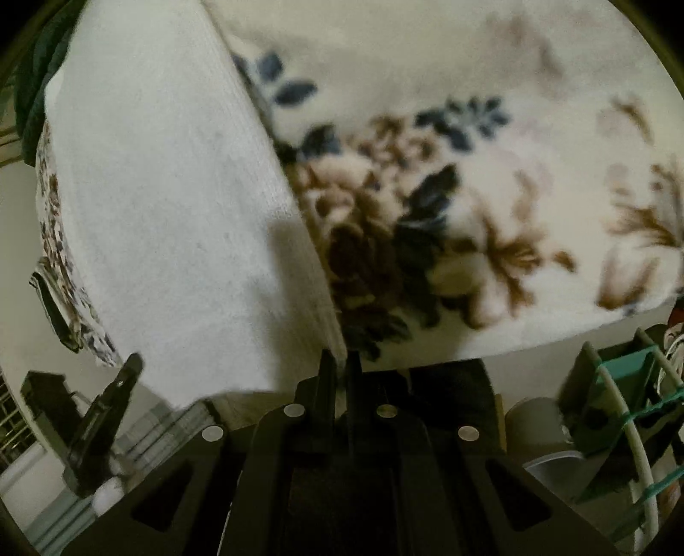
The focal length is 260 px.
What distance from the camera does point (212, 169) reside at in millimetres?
132

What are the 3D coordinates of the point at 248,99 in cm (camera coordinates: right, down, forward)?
(-4.9, -10.4, 10.9)

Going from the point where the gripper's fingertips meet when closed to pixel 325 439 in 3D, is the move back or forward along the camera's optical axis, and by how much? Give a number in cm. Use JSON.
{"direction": "back", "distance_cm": 5.9}

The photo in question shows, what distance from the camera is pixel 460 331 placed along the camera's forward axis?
146 mm

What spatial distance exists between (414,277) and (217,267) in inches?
4.87

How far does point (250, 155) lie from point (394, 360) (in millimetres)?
157

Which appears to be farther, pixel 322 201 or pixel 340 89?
pixel 322 201

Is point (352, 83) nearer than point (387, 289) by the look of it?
Yes

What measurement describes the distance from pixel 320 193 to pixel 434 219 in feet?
0.218

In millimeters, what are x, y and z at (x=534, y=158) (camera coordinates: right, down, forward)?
(99, -66, 92)

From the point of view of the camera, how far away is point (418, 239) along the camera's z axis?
0.135 m

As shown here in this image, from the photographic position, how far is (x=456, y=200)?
11.9cm

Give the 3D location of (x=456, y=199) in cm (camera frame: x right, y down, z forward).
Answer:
(6.0, -4.6, 11.9)

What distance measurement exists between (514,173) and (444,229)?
0.050m

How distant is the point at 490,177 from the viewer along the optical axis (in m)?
0.107

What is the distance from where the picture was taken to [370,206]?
0.139 m

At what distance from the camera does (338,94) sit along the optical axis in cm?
10.8

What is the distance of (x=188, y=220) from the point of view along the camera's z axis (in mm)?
150

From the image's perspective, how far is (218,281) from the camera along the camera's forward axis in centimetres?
16.3

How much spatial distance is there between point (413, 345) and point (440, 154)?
116mm

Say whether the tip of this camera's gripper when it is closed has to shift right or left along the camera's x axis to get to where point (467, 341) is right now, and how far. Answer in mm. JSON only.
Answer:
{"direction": "right", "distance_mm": 79}

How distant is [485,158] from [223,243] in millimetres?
157

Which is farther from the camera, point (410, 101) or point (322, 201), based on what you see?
point (322, 201)

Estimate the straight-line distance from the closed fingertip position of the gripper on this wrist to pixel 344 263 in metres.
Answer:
0.061

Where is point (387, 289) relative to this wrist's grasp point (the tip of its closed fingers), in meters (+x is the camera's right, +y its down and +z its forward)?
(0.028, -0.037, 0.025)
